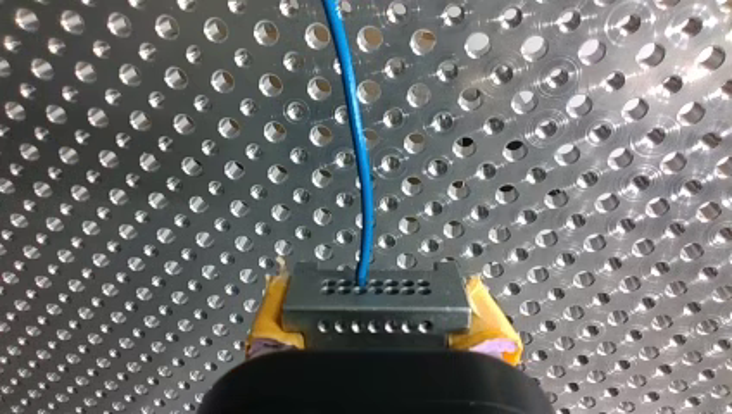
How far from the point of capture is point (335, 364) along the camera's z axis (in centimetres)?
8.5

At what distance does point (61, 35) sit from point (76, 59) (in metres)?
0.011

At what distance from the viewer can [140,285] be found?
28.1 centimetres

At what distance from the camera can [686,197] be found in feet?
0.688

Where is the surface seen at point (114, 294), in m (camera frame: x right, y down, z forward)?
(-0.141, 0.040, 0.289)

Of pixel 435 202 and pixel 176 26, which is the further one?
pixel 435 202

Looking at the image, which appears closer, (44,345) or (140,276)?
(140,276)

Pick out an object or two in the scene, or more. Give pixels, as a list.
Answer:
- blue cable (366, 190)

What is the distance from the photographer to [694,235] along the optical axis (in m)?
0.218

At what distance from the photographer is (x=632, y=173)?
8.18 inches

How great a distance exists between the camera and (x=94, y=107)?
22.8 cm

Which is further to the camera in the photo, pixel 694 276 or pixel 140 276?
pixel 140 276

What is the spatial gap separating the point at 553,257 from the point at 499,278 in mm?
26

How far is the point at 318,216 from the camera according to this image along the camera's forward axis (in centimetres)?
24.3

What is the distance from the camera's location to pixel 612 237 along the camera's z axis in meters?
0.224

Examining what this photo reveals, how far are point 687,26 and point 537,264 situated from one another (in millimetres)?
109

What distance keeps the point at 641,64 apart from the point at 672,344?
13.8cm

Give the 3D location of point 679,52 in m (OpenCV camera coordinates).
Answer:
(0.109, -0.059, 0.182)
